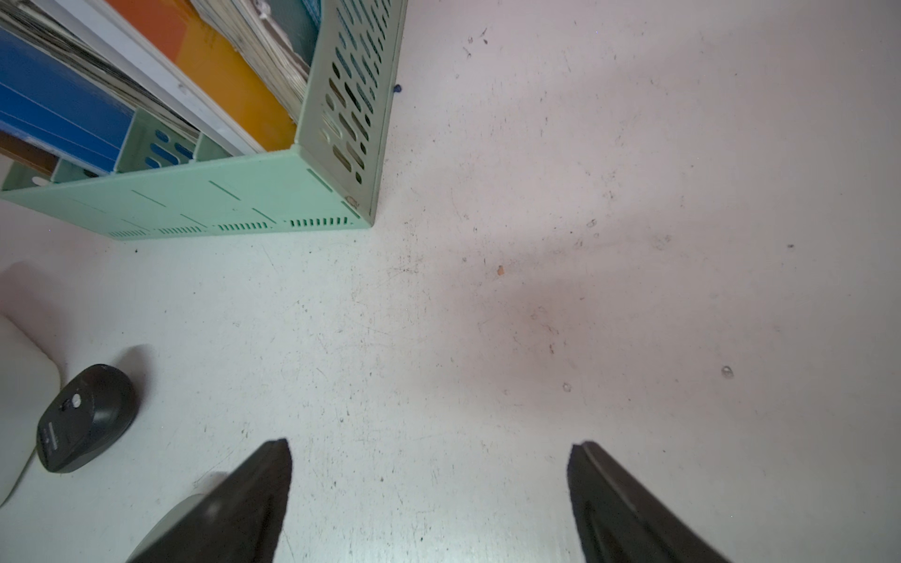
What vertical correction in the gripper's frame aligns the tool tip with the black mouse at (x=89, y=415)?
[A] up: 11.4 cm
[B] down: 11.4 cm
B
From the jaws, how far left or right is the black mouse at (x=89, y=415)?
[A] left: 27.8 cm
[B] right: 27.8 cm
A
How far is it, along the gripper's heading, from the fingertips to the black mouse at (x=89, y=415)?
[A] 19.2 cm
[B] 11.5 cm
B
